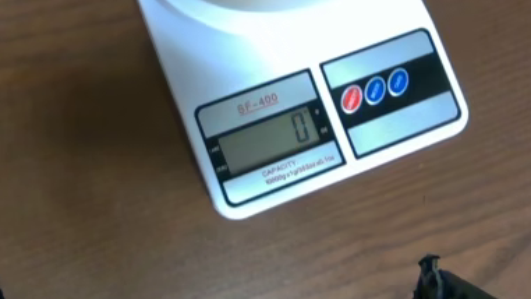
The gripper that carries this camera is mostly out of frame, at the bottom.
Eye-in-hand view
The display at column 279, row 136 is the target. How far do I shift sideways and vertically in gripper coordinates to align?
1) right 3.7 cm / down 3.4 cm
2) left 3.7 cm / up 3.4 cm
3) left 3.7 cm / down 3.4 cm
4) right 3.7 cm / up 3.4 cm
1
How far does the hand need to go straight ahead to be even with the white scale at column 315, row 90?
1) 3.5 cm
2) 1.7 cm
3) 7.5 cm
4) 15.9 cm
4
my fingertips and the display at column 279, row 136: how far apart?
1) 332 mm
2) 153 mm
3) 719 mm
2
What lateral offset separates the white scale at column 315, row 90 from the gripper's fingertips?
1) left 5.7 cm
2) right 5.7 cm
2
